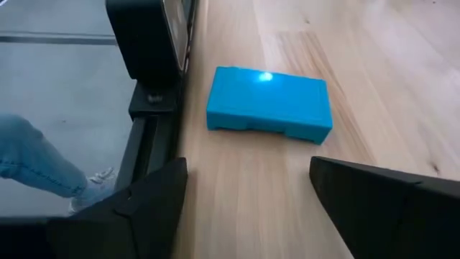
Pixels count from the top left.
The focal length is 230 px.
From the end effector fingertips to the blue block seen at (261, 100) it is 35 mm.
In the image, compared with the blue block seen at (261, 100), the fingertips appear lower.
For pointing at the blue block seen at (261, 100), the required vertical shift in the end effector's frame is up.
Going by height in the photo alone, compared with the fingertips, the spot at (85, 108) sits higher.
